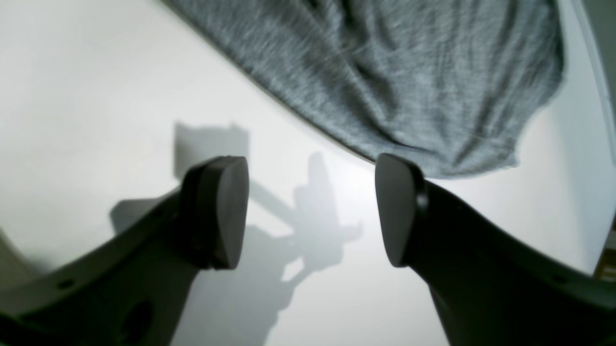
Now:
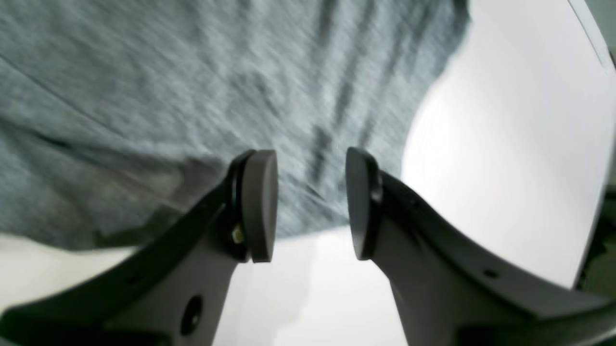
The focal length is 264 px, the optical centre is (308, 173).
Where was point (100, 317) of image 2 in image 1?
on the gripper
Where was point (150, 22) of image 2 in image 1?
out of view
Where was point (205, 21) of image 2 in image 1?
out of view
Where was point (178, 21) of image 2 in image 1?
out of view
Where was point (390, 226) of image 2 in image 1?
on the gripper
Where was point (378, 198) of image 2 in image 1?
on the gripper
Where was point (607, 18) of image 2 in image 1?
out of view
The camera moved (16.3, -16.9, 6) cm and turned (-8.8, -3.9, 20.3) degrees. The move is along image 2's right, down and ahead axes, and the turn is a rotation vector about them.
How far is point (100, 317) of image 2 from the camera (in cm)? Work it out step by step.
Match in image 1: it moves with the camera, so can't triangulate
Depth by eye ≈ 4.3 cm
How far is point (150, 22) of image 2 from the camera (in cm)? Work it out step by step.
Match in image 1: out of view, so can't triangulate
Depth by eye ≈ 13.7 cm
